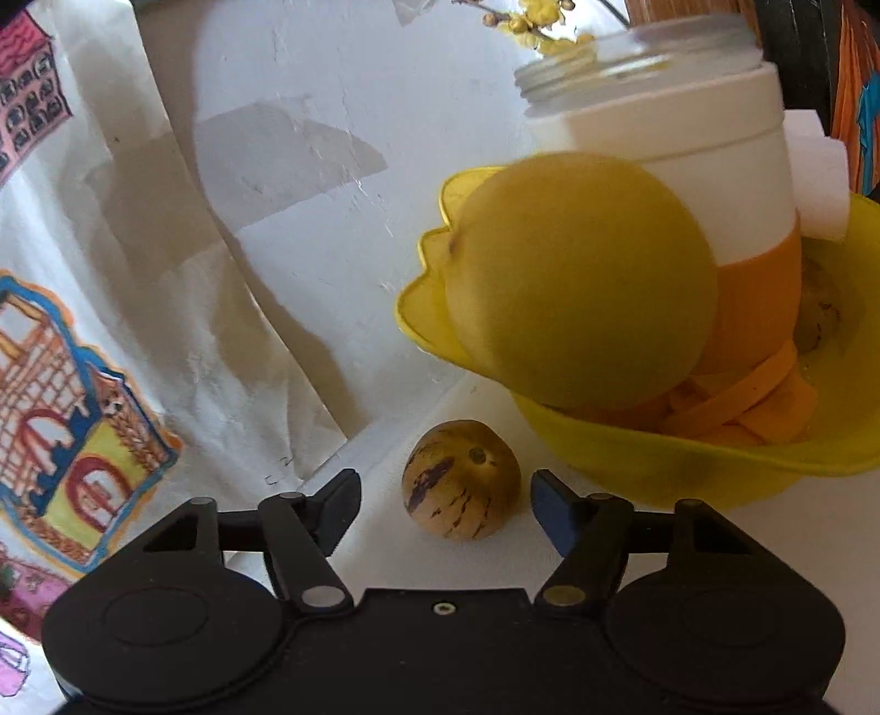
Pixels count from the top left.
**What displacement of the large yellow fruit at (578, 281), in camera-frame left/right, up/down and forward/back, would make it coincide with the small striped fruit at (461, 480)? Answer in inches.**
0.5 inches to the left, 2.1 inches down, 3.6 inches forward

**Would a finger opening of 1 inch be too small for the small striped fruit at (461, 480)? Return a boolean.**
True

